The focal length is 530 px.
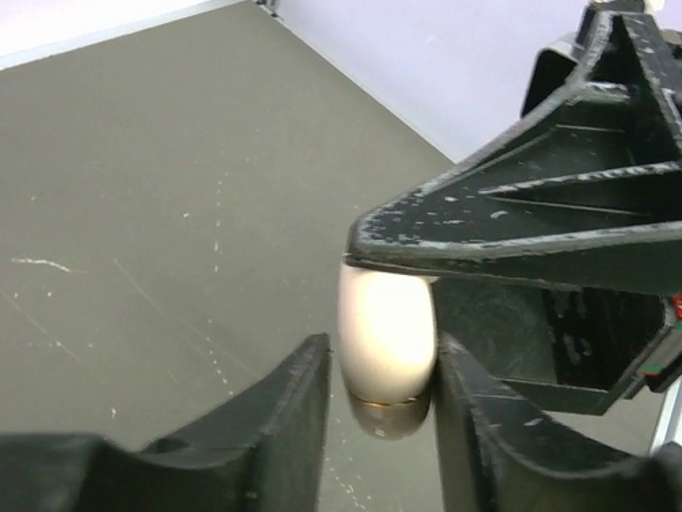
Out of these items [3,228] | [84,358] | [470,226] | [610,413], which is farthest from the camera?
[610,413]

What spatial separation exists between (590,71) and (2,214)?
0.445m

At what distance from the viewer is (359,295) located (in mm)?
124

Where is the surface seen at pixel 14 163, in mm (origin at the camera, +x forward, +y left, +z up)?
(468, 278, 78)

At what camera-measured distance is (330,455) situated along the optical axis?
0.400m

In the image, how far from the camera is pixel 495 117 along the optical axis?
0.676 metres

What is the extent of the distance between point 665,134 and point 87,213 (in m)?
0.444

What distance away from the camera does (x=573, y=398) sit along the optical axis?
16.0cm

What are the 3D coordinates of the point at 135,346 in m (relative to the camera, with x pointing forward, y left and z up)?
(0.405, 0.154, -0.068)

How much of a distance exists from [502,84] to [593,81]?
53.2cm

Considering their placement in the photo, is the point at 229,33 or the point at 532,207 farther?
the point at 229,33

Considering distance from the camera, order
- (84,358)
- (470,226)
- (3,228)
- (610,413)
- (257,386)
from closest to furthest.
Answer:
(257,386) < (470,226) < (84,358) < (3,228) < (610,413)

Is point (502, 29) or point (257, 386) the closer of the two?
point (257, 386)

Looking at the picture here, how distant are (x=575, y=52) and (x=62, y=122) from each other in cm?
46.3

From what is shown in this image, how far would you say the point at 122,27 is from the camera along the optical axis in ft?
2.039

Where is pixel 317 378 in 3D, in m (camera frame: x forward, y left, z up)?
(0.124, 0.005, -0.029)

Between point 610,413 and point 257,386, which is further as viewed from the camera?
point 610,413

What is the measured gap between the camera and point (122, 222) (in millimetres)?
466

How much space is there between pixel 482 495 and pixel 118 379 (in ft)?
1.199

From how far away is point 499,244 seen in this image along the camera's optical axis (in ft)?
0.395

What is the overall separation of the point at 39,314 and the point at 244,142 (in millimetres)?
266

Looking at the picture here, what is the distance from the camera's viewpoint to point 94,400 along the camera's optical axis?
1.224 ft

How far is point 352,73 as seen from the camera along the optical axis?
0.725m
